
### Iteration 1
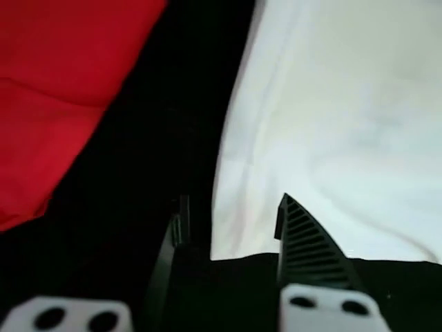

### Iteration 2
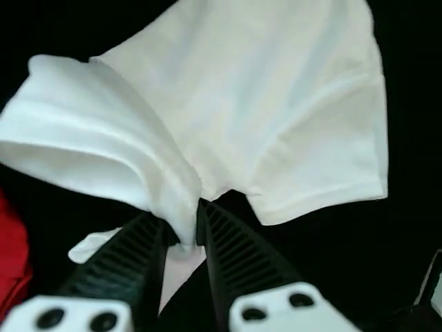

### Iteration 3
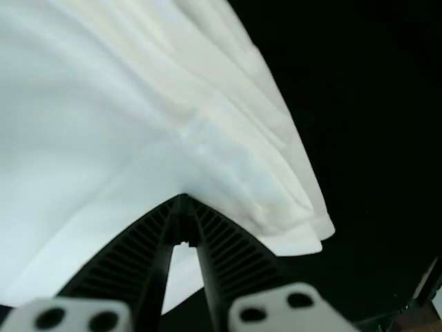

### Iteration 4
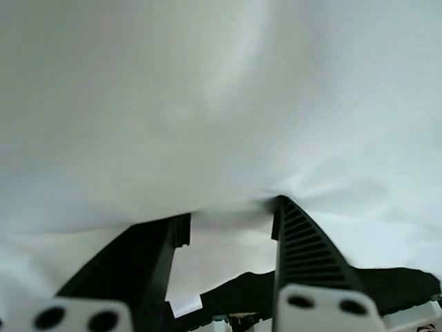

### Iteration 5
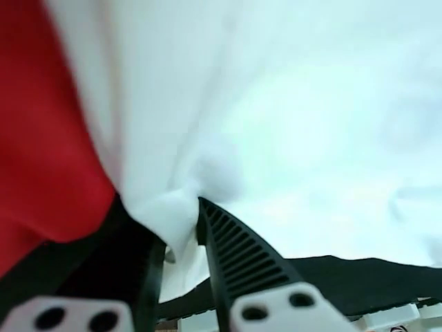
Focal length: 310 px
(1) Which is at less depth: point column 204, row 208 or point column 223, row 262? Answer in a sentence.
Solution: Comparing point column 204, row 208 with point column 223, row 262, the nearer to the camera is point column 223, row 262.
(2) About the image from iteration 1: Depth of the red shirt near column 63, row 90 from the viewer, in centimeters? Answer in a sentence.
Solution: The camera sees the red shirt near column 63, row 90 at a depth of 13.5 cm.
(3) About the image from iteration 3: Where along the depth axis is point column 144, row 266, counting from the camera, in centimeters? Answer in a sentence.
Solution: Along the camera's viewing axis, point column 144, row 266 is 10.4 cm out.
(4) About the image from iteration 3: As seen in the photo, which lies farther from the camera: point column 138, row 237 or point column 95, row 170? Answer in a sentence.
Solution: Between point column 95, row 170 and point column 138, row 237, the one that lies farther from the camera is point column 95, row 170.
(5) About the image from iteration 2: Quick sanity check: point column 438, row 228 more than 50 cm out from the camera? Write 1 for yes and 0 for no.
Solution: 0
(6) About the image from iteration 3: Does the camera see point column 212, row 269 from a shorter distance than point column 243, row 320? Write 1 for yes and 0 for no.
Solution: 0
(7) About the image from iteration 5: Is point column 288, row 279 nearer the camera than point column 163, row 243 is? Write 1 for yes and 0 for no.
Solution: 1
